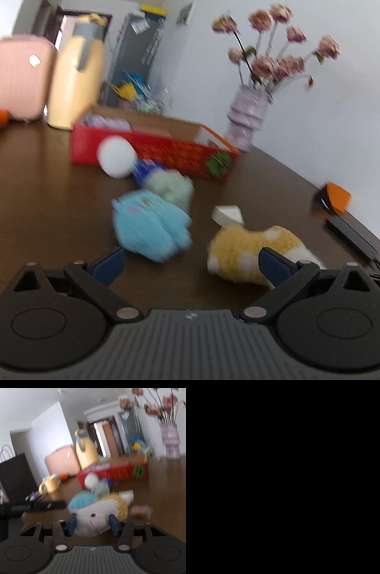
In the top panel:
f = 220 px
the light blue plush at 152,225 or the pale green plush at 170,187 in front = The light blue plush.
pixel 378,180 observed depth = 0.497 m.
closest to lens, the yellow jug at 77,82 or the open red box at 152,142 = The open red box.
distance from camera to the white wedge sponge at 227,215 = 0.306 m.
